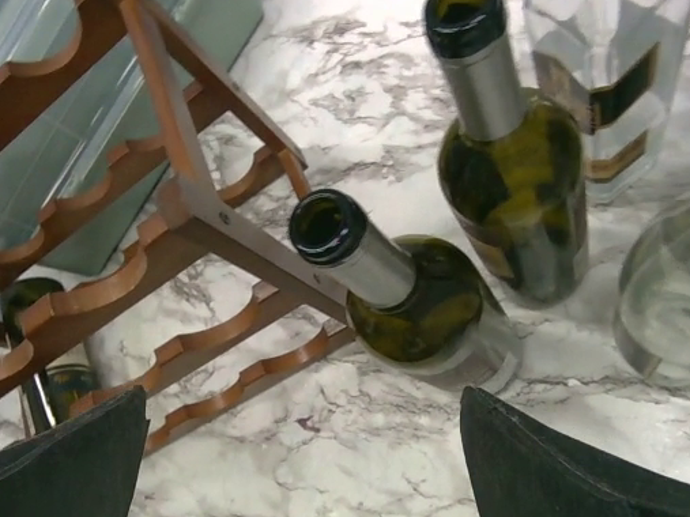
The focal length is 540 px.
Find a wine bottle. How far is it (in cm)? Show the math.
Pixel: (511, 151)
Edge pixels: (438, 157), (582, 144)
Span in pixels = sqrt((582 - 438)^2 + (157 - 144)^2) = 145 px
True span ≈ 6.9 cm
Depth = focal length * true span / span in pixels = 540 * 6.9 / 145 = 25.7 cm
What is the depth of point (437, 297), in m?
0.253
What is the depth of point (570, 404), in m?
0.404
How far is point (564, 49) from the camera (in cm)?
28.4
